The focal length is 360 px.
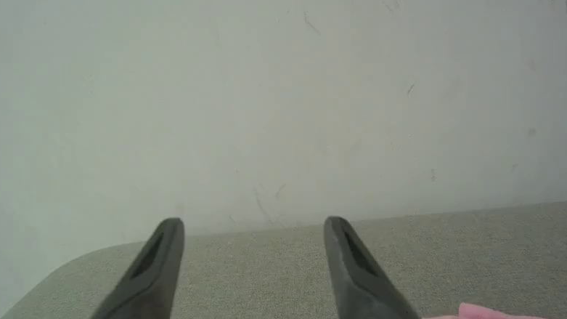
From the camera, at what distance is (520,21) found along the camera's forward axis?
1.455 ft

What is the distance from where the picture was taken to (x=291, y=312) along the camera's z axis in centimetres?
28.5

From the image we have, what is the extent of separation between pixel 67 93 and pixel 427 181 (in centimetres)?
57.7

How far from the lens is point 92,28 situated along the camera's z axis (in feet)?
1.681

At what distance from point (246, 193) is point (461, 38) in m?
0.375

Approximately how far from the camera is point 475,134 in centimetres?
50.6

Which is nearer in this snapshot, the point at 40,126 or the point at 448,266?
the point at 448,266

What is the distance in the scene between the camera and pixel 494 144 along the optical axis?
0.508 m

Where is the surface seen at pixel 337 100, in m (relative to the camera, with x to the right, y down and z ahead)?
(0.074, -0.082, 0.511)

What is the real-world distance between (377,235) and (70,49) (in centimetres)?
51.0

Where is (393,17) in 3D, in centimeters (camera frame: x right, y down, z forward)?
(13.6, -17.7, 45.9)

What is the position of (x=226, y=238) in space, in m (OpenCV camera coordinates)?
(-0.074, 0.101, 0.450)

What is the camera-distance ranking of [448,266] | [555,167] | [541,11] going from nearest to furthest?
1. [448,266]
2. [541,11]
3. [555,167]

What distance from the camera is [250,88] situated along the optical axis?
1.706ft

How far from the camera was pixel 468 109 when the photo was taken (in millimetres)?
493

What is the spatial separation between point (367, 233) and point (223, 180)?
0.276 m

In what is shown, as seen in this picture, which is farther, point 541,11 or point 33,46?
point 33,46

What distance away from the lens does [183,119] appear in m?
0.553

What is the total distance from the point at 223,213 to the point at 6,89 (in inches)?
16.34

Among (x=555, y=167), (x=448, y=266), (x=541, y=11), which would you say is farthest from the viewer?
(x=555, y=167)

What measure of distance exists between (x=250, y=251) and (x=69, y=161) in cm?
41.1

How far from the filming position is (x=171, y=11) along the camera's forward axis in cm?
49.1

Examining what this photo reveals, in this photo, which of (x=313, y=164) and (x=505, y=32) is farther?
(x=313, y=164)
